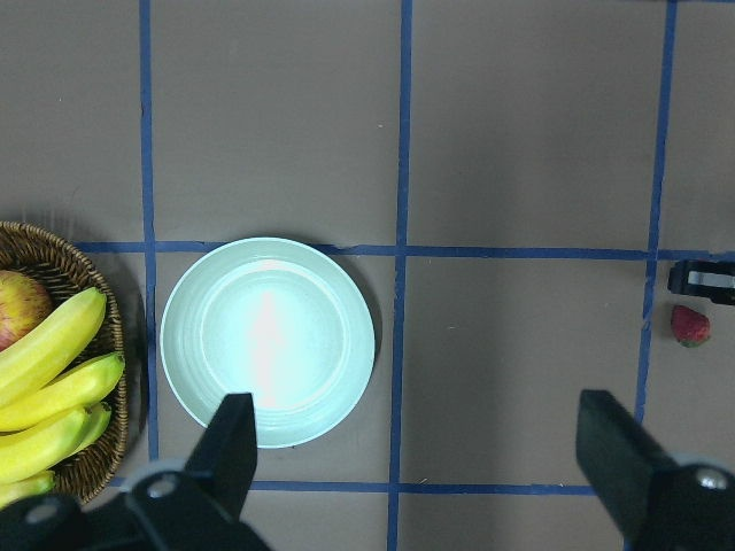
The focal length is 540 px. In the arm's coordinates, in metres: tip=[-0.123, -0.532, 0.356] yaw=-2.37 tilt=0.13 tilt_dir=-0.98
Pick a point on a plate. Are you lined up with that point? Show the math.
Plate: pixel (267, 320)
Spot straight below the gripper: (389, 284)
Error right in the picture ≈ -0.118 m
Error up in the picture ≈ -0.032 m
Picture right, in the arm's axes = (cos(yaw), sin(yaw)) = (cos(-2.37), sin(-2.37)) = (-0.717, -0.697)
Picture up, in the arm's axes = (-sin(yaw), cos(yaw)) = (0.697, -0.717)
Move = error right × picture right + error up × picture up = -0.118 × (-0.717, -0.697) + (-0.032) × (0.697, -0.717) = (0.062, 0.105) m
New position = tip + move = (-0.123, -0.532) + (0.062, 0.105) = (-0.061, -0.427) m
Length of the move = √(0.062² + 0.105²) = 0.122 m
Lined up (within 0.02 m)? 0.122 ≥ 0.02, so no
